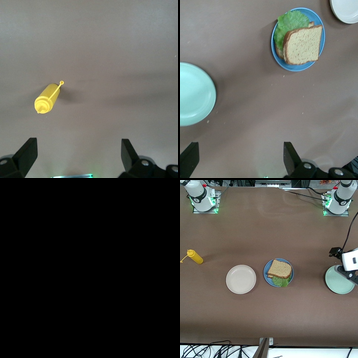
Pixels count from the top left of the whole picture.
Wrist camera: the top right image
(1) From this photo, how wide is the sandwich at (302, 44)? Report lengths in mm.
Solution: 148 millimetres or so.
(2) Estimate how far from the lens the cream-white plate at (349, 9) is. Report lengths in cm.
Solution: Depth: 49.8 centimetres.
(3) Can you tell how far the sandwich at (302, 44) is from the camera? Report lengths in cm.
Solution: The sandwich at (302, 44) sits about 43.3 centimetres away.
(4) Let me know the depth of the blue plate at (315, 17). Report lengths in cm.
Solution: The blue plate at (315, 17) sits about 46.2 centimetres away.
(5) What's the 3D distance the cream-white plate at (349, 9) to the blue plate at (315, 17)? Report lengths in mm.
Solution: The distance is about 146 millimetres.
